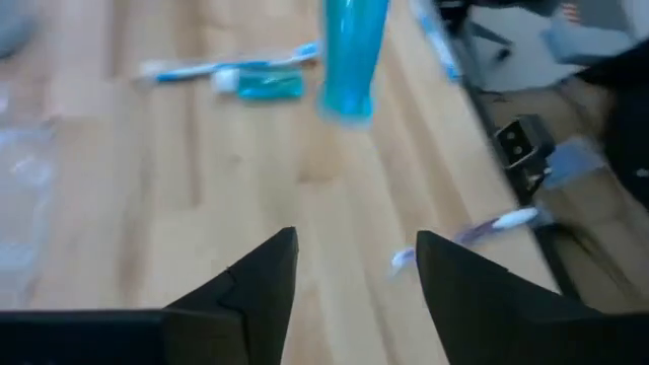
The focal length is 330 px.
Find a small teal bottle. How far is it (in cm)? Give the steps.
Position in the image: (269, 82)
Opposite edges: (212, 83), (303, 83)
Size in the image = 303 - 212 = 91 px
Real size ~ 9.7 cm
Distance from the camera = focal length * real size / size in the image = 330 * 9.7 / 91 = 35.2 cm
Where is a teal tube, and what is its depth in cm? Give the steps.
Position in the image: (352, 16)
Opposite edges: (324, 60), (376, 63)
Size in the image = sqrt((376 - 324)**2 + (63 - 60)**2) = 52 px
Real size ~ 2.4 cm
Distance from the camera = focal length * real size / size in the image = 330 * 2.4 / 52 = 15.2 cm
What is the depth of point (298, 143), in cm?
33.5
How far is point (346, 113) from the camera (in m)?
0.16
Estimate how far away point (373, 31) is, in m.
0.14
